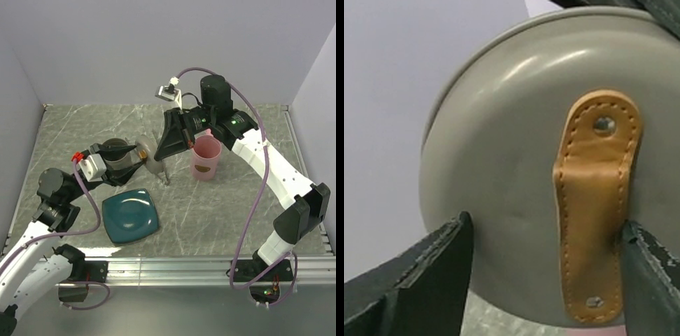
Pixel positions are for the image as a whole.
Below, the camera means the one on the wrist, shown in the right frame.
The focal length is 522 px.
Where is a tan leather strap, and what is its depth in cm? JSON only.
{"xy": [595, 206], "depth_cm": 13.6}
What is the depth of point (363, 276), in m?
0.099
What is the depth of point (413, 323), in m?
0.096
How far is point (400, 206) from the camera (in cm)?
77.3
